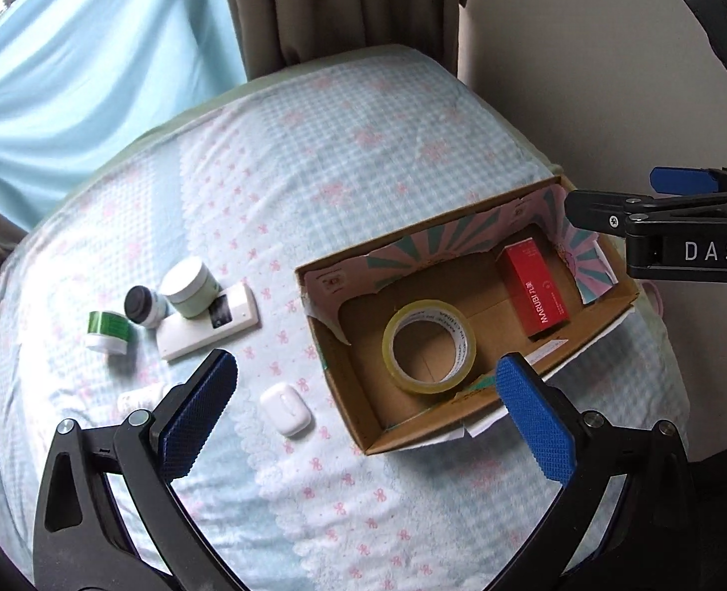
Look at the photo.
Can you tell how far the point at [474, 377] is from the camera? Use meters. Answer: 0.315
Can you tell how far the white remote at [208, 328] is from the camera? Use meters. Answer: 0.348
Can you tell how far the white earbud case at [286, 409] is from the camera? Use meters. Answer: 0.316
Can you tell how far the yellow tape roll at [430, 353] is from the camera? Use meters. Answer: 0.333
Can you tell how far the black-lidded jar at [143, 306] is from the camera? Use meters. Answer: 0.332
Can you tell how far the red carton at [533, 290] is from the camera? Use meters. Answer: 0.299
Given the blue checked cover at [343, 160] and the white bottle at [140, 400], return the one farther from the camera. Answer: blue checked cover
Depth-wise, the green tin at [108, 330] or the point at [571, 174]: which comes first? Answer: green tin at [108, 330]
